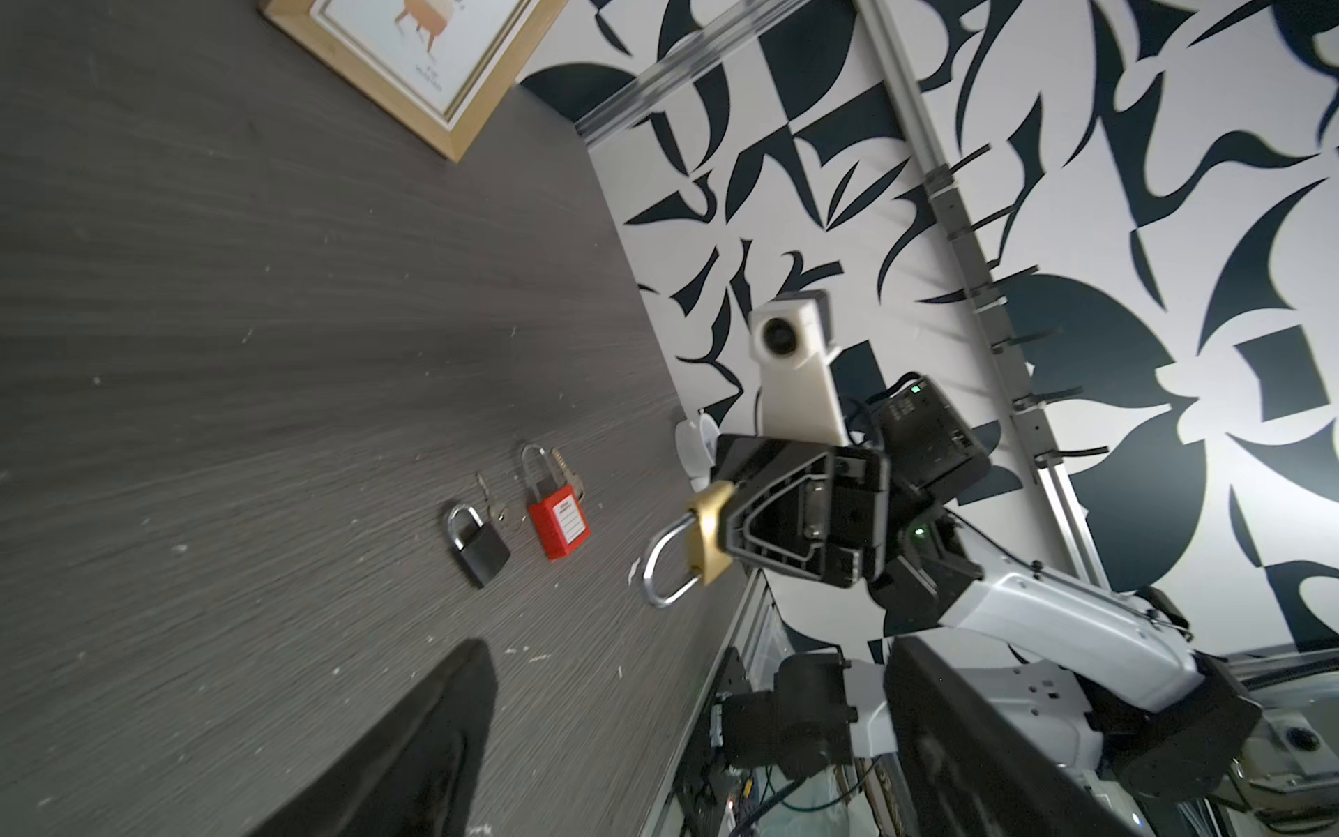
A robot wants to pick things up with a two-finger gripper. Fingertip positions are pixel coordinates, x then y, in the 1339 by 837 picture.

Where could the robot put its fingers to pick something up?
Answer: [[446, 572], [495, 520]]

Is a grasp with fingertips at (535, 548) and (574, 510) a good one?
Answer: Yes

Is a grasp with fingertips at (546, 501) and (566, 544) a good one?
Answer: No

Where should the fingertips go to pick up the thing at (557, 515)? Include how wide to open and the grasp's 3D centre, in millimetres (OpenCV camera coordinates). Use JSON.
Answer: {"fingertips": [[538, 485], [570, 561]], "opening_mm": 65, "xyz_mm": [-109, 95, 388]}

